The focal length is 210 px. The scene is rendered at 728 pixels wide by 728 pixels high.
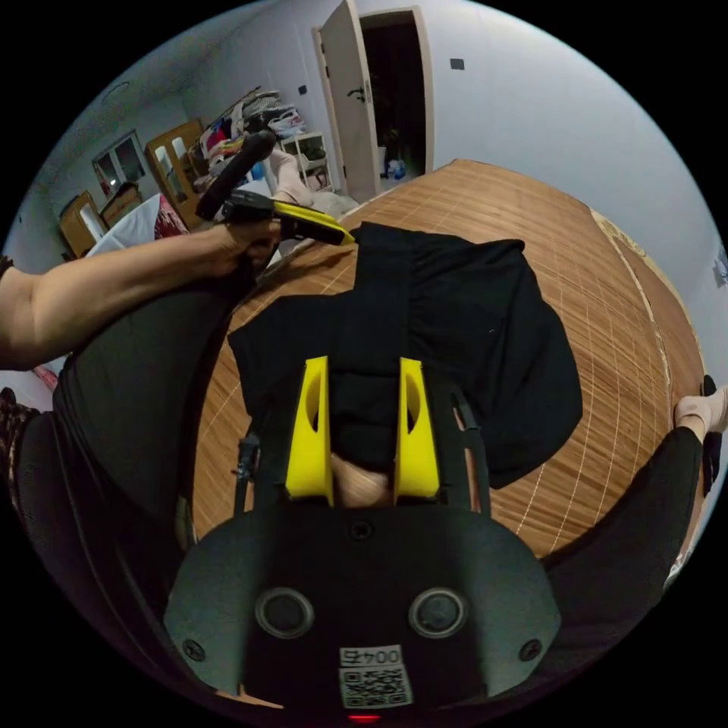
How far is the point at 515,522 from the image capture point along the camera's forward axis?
0.16 m

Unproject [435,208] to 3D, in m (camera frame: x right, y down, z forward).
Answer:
(0.194, -0.455, 0.477)

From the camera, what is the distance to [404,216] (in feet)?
1.49

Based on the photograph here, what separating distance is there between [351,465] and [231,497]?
162 millimetres

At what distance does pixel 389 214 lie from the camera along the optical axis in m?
0.46

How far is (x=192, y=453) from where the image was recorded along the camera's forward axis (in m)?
0.23

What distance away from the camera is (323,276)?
0.35m

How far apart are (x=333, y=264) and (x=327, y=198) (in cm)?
62.8

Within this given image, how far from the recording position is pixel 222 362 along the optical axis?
293mm

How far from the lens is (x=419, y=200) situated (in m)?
0.51

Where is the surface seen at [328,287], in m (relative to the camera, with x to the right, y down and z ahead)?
(-0.065, -0.142, 0.341)

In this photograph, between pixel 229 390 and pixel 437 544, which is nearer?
pixel 437 544

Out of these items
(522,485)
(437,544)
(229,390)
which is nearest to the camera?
(437,544)

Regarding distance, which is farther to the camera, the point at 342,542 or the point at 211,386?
the point at 211,386

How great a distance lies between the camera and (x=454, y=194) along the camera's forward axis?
0.54 metres

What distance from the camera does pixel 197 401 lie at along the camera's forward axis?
0.870ft

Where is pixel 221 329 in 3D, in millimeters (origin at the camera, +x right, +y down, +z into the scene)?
(-264, -74, 327)

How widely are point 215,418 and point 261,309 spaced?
19.5 centimetres

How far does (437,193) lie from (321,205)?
1.419 ft

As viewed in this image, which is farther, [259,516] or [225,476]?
[225,476]

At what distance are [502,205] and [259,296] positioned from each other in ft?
2.61

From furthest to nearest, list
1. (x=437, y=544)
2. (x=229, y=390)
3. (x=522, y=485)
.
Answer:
(x=229, y=390) > (x=522, y=485) > (x=437, y=544)

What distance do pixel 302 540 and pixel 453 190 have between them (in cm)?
92.5
